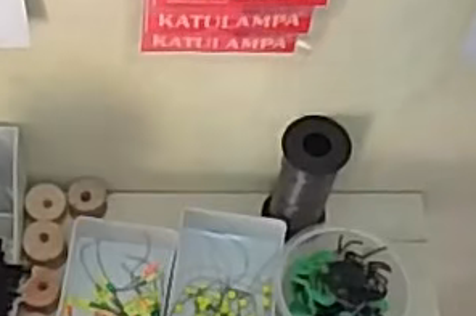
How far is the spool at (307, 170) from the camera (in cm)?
71.3
